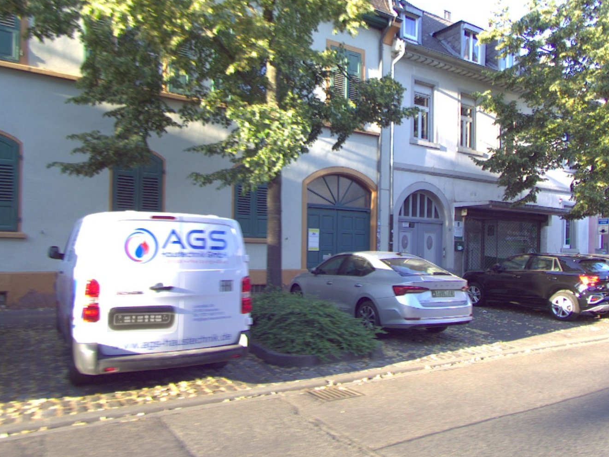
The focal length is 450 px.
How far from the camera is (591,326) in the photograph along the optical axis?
9.27m

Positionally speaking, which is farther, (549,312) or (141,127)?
(549,312)

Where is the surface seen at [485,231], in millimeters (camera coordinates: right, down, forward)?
(7725, 130, 19437)

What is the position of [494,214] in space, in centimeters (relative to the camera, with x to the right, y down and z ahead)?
(773, -56, 1848)

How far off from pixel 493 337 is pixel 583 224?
1758cm

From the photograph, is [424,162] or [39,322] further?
[424,162]

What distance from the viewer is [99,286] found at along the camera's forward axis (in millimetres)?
4293

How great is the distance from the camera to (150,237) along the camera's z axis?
4.57 m

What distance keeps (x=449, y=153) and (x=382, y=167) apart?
3.40 metres

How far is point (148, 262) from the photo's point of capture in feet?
14.8

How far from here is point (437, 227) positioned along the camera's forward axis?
17.2 m

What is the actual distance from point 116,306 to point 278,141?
362 centimetres

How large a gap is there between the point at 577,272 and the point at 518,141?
16.9 ft

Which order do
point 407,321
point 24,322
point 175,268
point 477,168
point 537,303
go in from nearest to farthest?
point 175,268 < point 407,321 < point 24,322 < point 537,303 < point 477,168

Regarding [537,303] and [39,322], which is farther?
[537,303]

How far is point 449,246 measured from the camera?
17.1 metres

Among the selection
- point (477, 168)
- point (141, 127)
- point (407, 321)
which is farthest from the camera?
point (477, 168)

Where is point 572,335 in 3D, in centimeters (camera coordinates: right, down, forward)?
(489, 188, 825)

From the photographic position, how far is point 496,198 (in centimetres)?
1622

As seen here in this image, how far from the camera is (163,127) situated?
9569 mm

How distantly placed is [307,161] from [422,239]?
222 inches

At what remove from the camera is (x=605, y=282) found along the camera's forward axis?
33.6 ft

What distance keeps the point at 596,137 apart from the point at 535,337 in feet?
26.5
